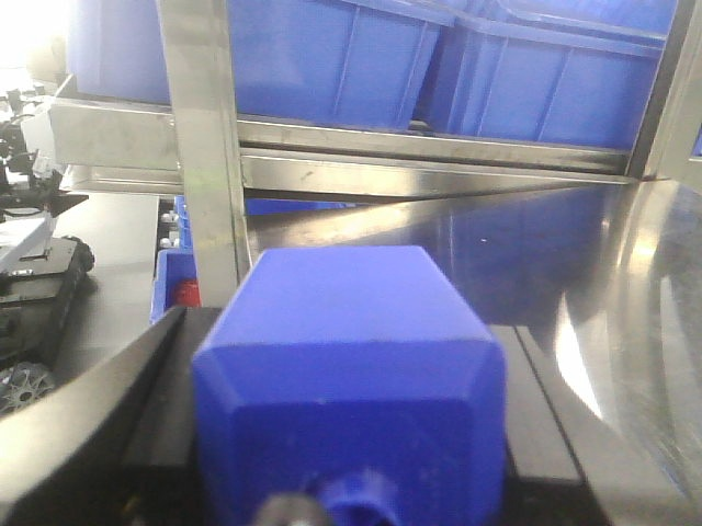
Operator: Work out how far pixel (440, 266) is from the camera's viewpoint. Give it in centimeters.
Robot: 55.1
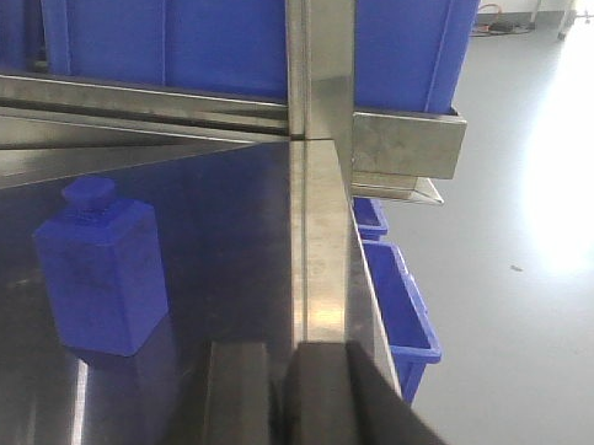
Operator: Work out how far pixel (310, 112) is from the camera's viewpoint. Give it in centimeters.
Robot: 59.8
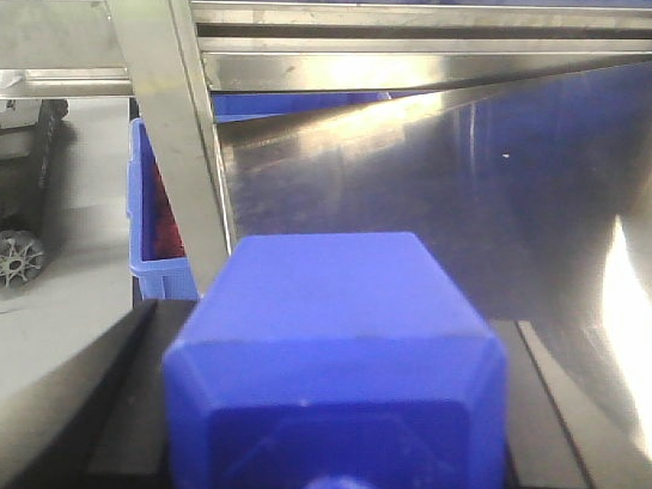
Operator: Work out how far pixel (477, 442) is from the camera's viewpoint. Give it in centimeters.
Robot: 7.1
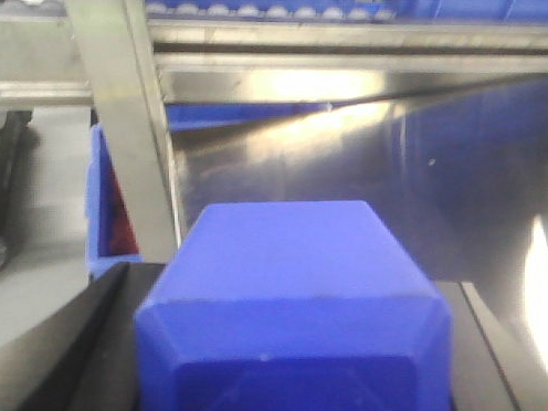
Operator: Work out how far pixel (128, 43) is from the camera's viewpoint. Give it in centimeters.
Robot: 49.4
